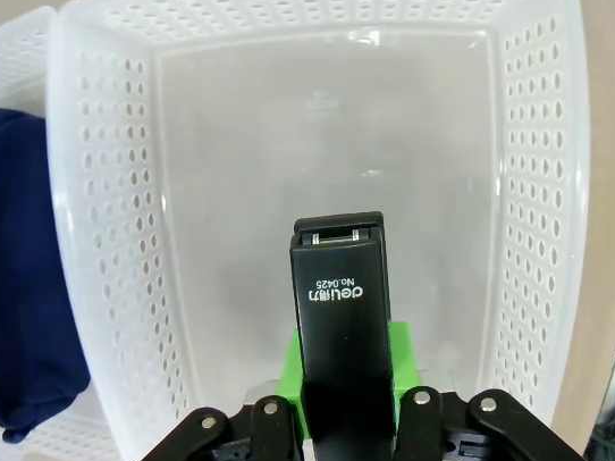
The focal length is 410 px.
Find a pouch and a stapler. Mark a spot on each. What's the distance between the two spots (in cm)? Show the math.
Pouch: pixel (5, 301), depth ≈ 20.3 cm
Stapler: pixel (339, 312), depth ≈ 11.7 cm
Offset across the image ≈ 19.8 cm
Depth offset = 20.3 - 11.7 = 8.6 cm
Distance = sqrt(offset across the image^2 + depth offset^2) = sqrt(19.8^2 + 8.6^2) = 21.6 cm
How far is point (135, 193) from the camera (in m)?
0.200
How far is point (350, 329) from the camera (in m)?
0.117
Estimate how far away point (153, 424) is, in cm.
20.7
